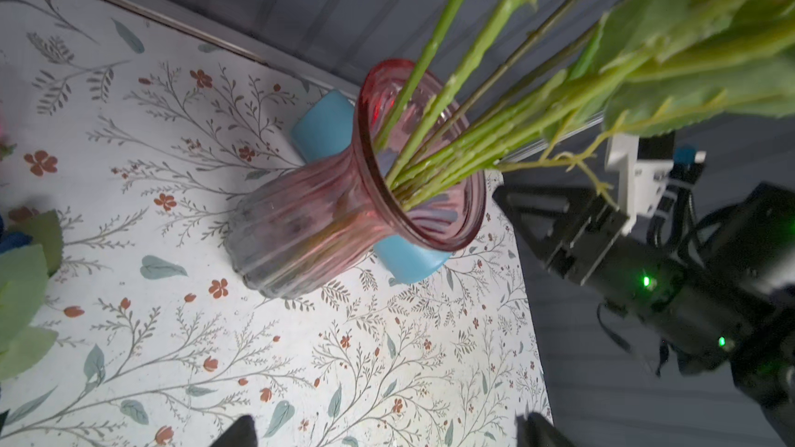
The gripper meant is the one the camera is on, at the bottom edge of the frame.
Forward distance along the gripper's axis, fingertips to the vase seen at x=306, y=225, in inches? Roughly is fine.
5 inches.
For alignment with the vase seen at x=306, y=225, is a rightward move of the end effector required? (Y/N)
N.
